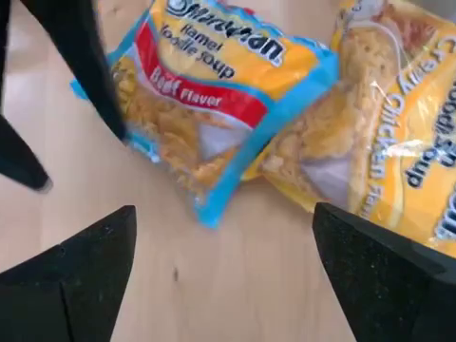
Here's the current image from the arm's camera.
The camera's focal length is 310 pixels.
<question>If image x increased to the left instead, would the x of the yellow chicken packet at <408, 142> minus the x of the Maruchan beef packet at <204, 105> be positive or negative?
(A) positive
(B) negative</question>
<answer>B</answer>
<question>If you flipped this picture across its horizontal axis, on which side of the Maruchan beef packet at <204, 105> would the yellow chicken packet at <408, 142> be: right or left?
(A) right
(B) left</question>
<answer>A</answer>
